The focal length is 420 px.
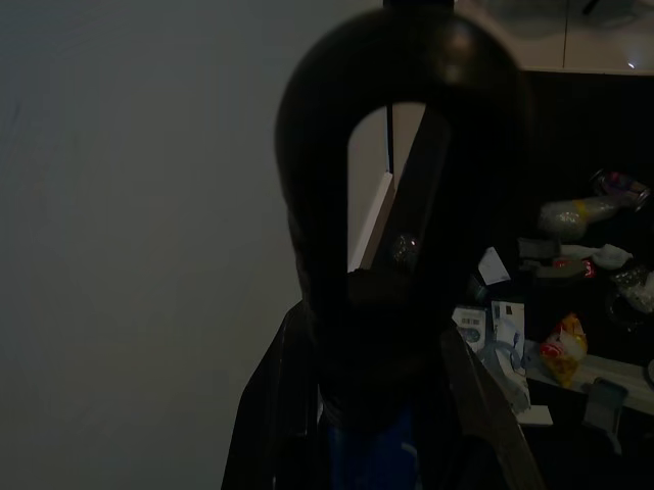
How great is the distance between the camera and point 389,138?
82.7cm

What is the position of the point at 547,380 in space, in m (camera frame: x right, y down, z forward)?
(0.349, 0.215, 0.658)

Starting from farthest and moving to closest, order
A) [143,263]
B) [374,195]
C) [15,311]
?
[374,195], [143,263], [15,311]

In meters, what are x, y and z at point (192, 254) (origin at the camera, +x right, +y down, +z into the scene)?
(-0.118, 0.007, 0.352)

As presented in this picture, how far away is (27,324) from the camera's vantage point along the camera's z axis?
236 millimetres

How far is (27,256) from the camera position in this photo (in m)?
0.229

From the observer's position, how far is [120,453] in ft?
1.033

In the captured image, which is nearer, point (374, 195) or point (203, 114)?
point (203, 114)

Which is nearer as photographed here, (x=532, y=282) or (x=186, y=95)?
(x=186, y=95)

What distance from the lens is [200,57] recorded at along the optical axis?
31.9cm

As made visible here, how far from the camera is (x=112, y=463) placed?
31.0 cm

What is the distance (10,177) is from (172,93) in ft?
0.410

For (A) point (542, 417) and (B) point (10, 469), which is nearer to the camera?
(B) point (10, 469)

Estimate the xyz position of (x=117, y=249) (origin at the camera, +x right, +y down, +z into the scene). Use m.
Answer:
(-0.147, 0.002, 0.281)

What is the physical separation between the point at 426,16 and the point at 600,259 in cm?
84.0

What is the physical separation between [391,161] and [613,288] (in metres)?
0.472

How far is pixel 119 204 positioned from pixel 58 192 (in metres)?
0.041

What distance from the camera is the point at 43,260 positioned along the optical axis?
0.238 m

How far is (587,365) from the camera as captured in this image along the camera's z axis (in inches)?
25.98

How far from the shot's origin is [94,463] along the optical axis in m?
0.295

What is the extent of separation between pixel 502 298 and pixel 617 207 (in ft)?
0.943

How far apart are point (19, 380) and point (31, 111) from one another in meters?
0.154

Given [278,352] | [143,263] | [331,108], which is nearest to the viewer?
[331,108]
